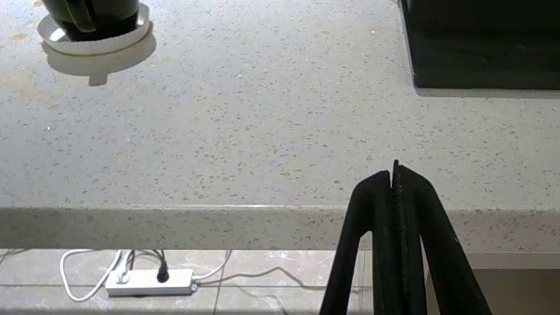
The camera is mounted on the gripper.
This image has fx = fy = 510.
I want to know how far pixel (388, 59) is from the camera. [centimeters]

42.4 cm

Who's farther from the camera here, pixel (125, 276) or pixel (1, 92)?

Pixel (125, 276)

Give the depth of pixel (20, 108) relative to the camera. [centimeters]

39.4 cm

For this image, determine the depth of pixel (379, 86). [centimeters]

39.3 cm

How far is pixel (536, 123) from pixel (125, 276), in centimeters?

119.3 cm

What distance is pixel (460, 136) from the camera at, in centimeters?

33.9 cm

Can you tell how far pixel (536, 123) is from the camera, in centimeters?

34.8 cm

